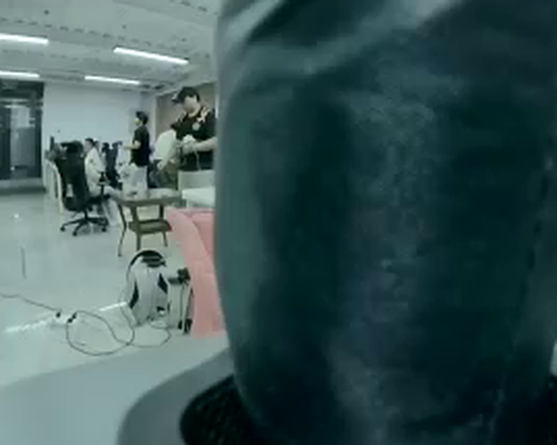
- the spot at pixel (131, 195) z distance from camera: 2.8 metres
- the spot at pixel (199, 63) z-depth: 4.5 metres
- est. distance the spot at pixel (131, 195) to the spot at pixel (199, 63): 2.7 metres
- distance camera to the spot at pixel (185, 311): 1.8 metres
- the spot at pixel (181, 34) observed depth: 3.8 metres
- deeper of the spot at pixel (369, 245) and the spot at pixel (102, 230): the spot at pixel (102, 230)
